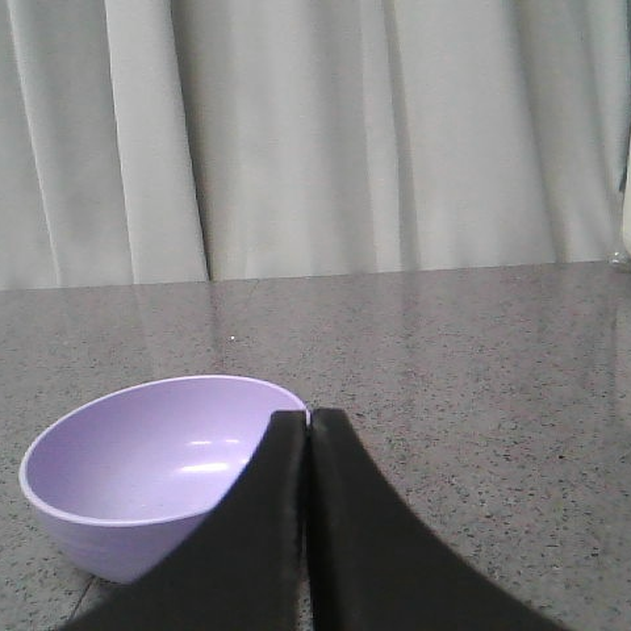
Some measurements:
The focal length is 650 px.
Q1. The bowl, left of the hand or right of it?
A1. left

Q2. How far does the arm still need to advance before the fingertips are even with the bowl, in inches?
A2. 7.3

